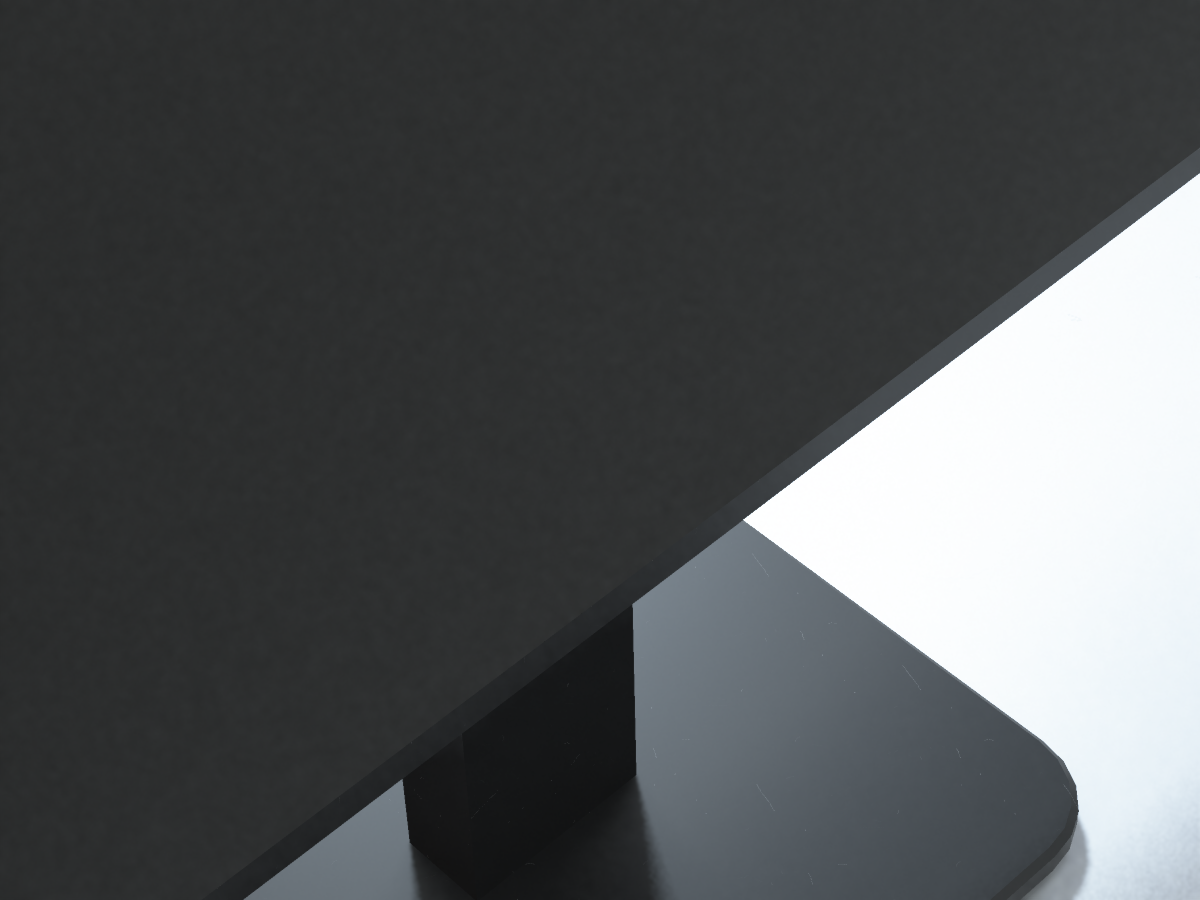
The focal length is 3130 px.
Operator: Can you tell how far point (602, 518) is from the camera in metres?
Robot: 0.694 metres
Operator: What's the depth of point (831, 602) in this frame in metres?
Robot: 0.833 metres
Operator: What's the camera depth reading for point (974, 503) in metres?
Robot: 0.870 metres
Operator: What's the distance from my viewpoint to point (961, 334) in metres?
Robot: 0.773 metres
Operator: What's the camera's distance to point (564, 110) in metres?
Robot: 0.601 metres
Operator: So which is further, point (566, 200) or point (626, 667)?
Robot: point (626, 667)
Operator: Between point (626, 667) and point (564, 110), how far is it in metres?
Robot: 0.200 metres
